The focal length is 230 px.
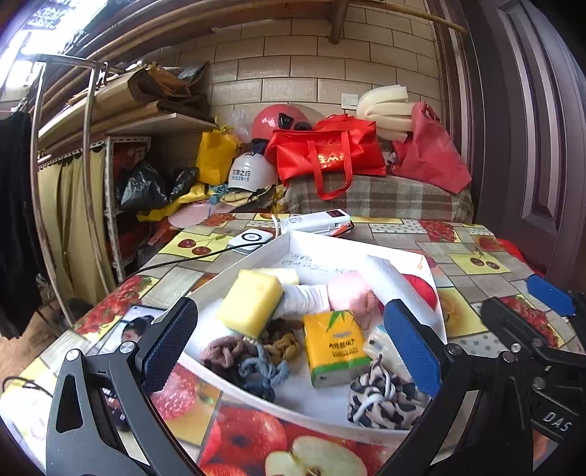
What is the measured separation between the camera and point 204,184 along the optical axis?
873mm

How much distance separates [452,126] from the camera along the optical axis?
724 millimetres

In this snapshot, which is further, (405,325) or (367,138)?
(367,138)

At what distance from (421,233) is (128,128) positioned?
3.392 feet

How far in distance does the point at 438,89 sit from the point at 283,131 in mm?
920

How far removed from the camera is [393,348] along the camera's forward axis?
14.0 centimetres

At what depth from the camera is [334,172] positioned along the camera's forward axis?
0.696 meters

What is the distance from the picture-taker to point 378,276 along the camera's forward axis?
0.181 metres

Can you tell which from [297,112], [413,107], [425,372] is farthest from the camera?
[297,112]

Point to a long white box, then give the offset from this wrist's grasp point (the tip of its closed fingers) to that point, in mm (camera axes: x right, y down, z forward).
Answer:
[314, 221], offset (51, -72, 333)

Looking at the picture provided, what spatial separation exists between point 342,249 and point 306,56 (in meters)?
1.028

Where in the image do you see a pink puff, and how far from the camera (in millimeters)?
(348, 293), 225 millimeters

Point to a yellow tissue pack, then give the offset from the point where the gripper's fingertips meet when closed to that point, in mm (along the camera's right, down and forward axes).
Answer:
(337,346), offset (40, 55, 41)

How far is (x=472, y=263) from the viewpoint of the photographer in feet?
1.202

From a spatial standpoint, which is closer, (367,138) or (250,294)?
(250,294)

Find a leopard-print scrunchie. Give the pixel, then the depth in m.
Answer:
[381, 399], 0.109 m

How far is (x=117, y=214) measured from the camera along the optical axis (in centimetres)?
75.6

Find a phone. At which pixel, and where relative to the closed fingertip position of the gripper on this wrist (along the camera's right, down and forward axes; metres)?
(135, 325), offset (-0.173, 0.061, 0.065)

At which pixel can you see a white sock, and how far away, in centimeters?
(306, 298), 22.6 centimeters

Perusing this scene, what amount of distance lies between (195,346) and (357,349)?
0.471ft

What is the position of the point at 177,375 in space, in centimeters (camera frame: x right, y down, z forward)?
(-10.0, 12.0, 15.6)

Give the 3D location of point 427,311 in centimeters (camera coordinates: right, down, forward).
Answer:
(12.1, 6.4, 16.7)

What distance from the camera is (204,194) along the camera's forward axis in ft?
2.728
